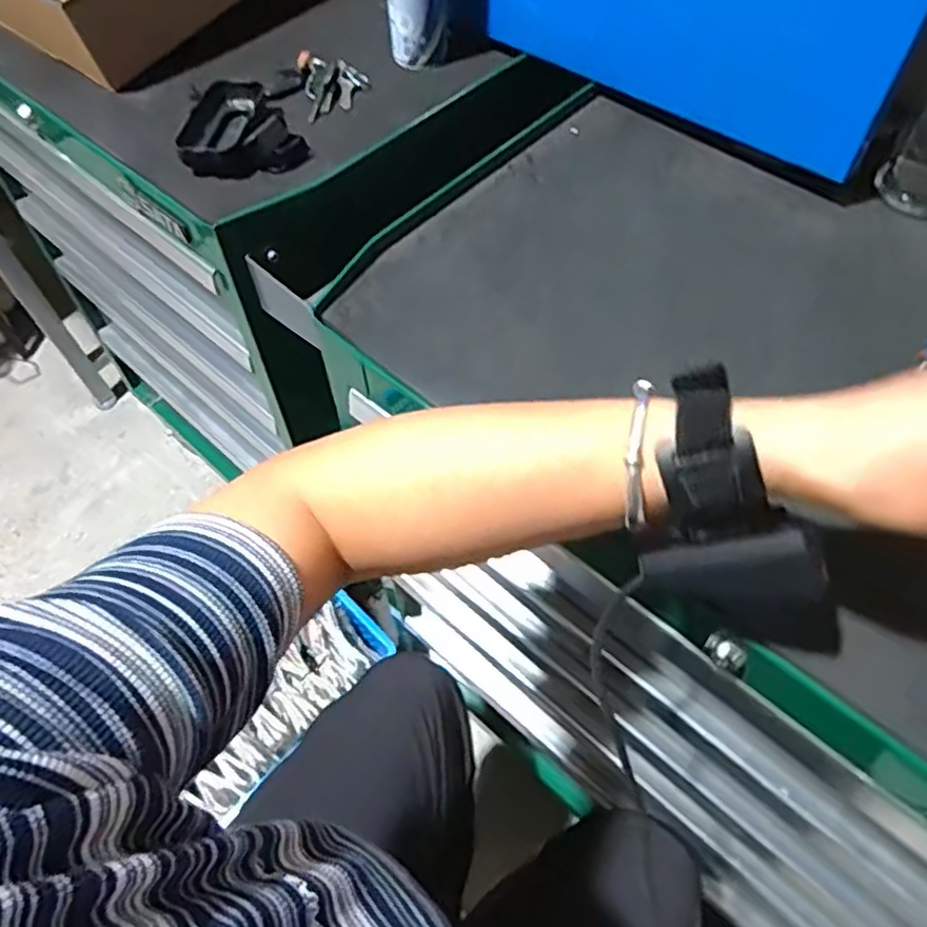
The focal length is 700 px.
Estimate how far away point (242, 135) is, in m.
0.569
